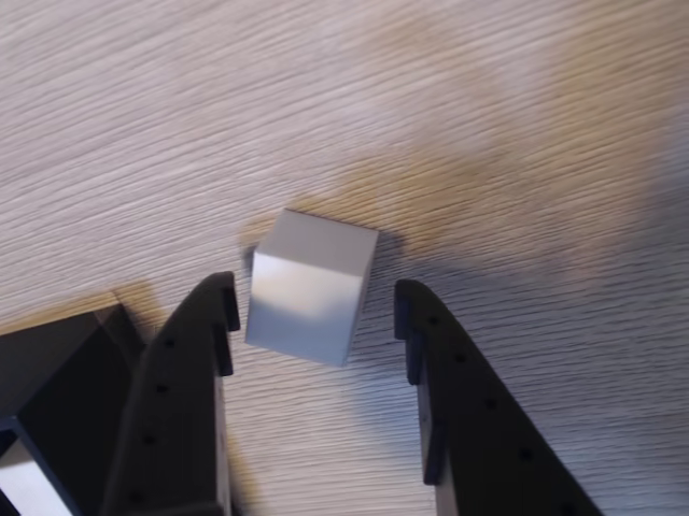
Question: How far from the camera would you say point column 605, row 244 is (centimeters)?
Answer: ~12 centimeters

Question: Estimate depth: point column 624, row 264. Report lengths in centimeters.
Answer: ~12 centimeters

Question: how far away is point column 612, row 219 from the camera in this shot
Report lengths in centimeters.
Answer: ~11 centimeters

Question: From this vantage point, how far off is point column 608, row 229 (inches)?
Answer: ~5 inches

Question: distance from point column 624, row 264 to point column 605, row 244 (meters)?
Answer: ~0.01 meters

